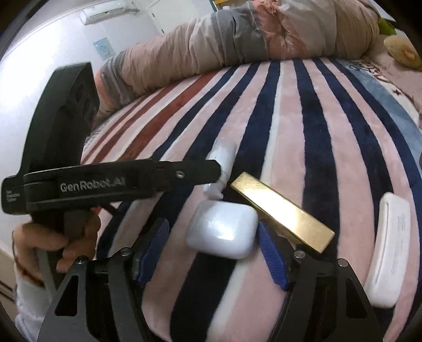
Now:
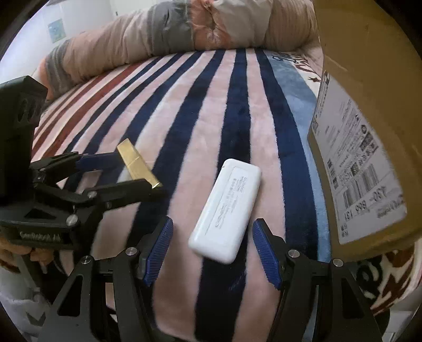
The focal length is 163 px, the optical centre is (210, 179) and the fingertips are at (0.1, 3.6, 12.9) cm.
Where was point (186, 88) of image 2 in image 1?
[292, 99]
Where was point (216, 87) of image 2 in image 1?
[326, 101]
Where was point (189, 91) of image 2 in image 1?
[300, 103]
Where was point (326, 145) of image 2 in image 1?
out of view
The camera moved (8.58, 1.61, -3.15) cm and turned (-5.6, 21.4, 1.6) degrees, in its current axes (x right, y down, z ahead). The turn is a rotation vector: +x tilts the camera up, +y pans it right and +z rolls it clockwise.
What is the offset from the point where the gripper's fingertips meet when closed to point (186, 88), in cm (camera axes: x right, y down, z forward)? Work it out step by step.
In image 1: (292, 99)
Lens distortion: too large to triangulate
Depth by eye ≈ 25.1 cm
Right of the camera ≈ -4.3 cm
Down from the camera ≈ -16.1 cm
Offset = (right, down, depth) - fingertips = (-4.3, -16.1, 25.1) - (0.1, 3.6, 12.9) = (-4.4, -19.7, 12.2) cm
Would the fingertips close on that exact spot? no
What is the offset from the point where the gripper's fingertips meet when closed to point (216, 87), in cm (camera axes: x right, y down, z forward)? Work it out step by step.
In image 1: (326, 101)
Lens distortion: too large to triangulate
Depth by eye ≈ 24.4 cm
Right of the camera ≈ 1.0 cm
Down from the camera ≈ -15.6 cm
Offset = (right, down, depth) - fingertips = (1.0, -15.6, 24.4) - (0.1, 3.6, 12.9) = (0.9, -19.2, 11.5) cm
Would the fingertips close on that exact spot? no
